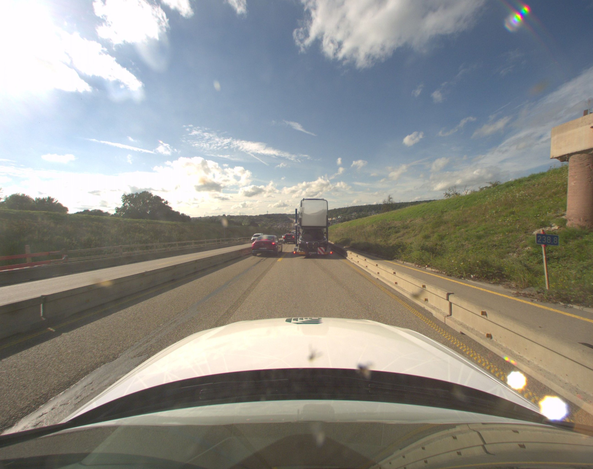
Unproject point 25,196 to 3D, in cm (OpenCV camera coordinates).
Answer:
(-6641, -885, 5363)

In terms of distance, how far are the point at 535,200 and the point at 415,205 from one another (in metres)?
29.1

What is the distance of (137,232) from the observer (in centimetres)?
6270

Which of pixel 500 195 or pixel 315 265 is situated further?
pixel 500 195

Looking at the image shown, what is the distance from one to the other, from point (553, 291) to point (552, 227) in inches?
274

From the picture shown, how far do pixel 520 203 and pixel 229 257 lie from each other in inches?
675

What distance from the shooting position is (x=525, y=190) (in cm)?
1262

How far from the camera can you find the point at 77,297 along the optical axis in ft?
14.7

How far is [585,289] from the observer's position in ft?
15.6

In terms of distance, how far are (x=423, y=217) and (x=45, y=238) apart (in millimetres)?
60697

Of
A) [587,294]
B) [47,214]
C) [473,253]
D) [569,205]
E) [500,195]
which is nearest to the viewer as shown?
[587,294]

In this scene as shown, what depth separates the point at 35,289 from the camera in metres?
7.00

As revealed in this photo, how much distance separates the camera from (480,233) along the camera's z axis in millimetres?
12297

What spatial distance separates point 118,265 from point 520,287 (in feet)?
61.5

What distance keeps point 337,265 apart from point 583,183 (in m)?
9.85

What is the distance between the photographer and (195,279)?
25.4 ft

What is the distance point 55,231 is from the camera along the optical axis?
42.0 m

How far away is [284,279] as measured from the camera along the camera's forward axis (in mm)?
7430

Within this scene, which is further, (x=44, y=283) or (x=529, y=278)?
(x=44, y=283)

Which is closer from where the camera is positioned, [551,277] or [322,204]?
[551,277]

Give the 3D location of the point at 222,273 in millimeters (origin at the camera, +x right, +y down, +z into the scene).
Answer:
(-3101, 1576, 8808)

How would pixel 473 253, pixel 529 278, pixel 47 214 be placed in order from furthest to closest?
pixel 47 214
pixel 473 253
pixel 529 278

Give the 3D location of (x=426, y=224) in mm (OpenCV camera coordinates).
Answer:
(11365, -816, 20087)
